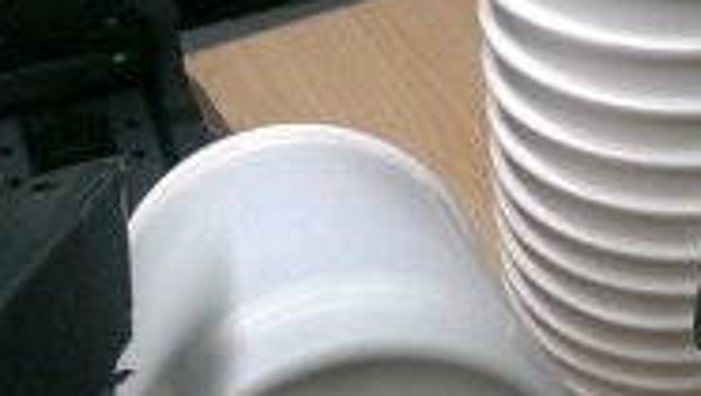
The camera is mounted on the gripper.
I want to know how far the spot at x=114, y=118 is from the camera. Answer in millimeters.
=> 211 mm
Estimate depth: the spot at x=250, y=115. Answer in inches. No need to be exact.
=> 21 in
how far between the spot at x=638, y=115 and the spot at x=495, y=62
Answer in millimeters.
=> 40 mm
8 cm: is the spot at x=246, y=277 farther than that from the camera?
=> yes
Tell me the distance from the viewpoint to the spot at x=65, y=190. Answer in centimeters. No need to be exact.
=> 9 cm
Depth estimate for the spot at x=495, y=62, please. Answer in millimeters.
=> 193 mm
